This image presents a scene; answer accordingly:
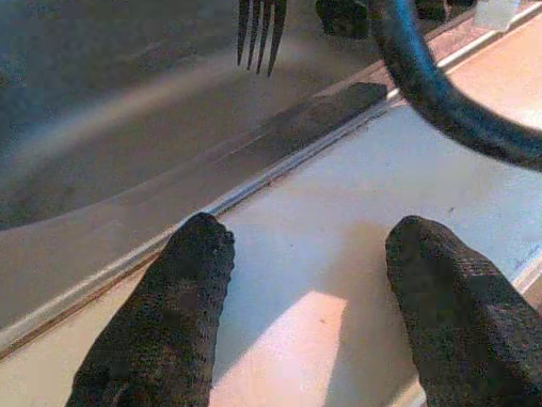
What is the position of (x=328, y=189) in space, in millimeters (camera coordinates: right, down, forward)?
(17, -4, 129)

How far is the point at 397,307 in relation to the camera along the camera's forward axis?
10.2cm

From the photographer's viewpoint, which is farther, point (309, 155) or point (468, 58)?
point (468, 58)

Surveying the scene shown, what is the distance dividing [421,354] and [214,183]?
0.242 ft

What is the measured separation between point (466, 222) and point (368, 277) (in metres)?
0.033

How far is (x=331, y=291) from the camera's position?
0.104 metres

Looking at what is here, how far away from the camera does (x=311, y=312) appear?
3.98 inches

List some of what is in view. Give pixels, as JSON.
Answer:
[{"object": "fork", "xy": [262, 10]}]

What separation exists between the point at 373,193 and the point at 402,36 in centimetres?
7.3

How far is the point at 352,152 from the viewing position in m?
0.140

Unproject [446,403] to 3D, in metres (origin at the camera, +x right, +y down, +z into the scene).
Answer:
(0.030, 0.034, 0.073)

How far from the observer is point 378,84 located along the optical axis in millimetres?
159

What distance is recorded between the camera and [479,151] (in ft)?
0.198

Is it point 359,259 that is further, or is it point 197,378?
point 359,259

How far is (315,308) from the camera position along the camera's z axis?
0.102 m

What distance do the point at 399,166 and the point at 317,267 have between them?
0.047 meters

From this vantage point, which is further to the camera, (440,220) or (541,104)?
(541,104)

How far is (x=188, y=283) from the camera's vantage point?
75mm
